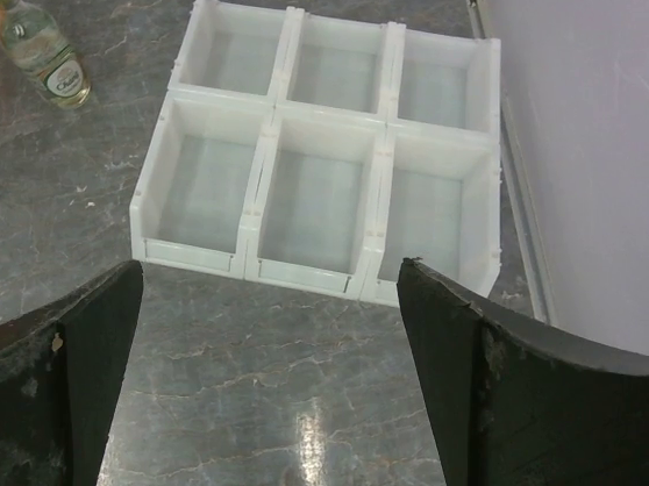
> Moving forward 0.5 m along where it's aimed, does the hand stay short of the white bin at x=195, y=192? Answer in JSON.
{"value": false}
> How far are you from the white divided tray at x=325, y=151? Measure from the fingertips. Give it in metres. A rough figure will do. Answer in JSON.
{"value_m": 0.40}
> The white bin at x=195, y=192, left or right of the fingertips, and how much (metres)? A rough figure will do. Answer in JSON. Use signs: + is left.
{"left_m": 0.09}
